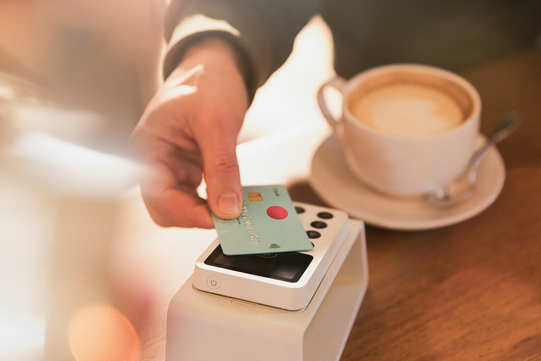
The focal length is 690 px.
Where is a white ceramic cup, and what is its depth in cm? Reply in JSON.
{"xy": [405, 151], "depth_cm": 49.9}
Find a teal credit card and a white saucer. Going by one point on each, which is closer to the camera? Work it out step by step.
Teal credit card: at (263, 224), depth ≈ 41.7 cm
White saucer: at (399, 208), depth ≈ 52.9 cm
Depths: 41.7 < 52.9
Closer: teal credit card
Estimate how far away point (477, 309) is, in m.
0.449
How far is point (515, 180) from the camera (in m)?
0.556
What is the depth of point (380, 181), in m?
0.526
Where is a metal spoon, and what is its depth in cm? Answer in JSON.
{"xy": [471, 171], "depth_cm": 54.9}
